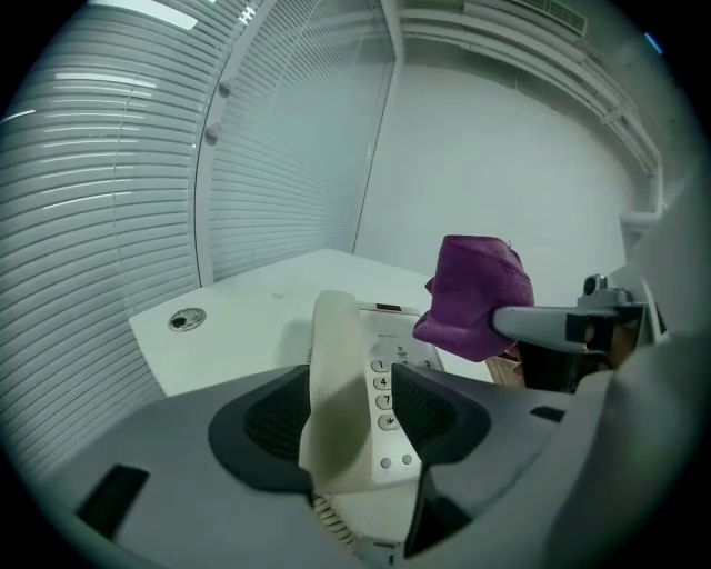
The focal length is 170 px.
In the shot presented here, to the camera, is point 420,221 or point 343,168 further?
point 420,221

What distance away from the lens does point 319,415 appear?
3.91 inches

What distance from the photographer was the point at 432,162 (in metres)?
0.97

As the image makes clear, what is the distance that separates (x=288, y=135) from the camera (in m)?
0.39

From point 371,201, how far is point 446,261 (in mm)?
1190

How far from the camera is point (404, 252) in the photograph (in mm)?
1225

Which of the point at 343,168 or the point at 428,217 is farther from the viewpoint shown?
the point at 428,217

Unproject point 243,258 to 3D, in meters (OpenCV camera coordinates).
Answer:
(-0.325, -0.070, 0.418)

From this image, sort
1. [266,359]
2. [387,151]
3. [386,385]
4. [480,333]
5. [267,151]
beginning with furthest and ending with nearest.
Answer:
[387,151]
[267,151]
[266,359]
[386,385]
[480,333]

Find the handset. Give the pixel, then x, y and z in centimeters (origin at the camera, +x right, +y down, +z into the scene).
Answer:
(337, 385), at (-1.7, 8.0, 11.9)

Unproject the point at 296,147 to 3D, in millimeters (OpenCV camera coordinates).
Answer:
(-205, -446, 442)

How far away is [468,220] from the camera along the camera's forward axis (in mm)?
1023

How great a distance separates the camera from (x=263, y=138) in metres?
0.33

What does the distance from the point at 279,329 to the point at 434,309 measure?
0.24 meters

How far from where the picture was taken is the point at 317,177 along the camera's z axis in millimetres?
605

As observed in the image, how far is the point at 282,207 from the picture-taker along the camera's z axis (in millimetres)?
500

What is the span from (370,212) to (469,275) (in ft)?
3.91

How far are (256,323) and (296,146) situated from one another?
0.55m
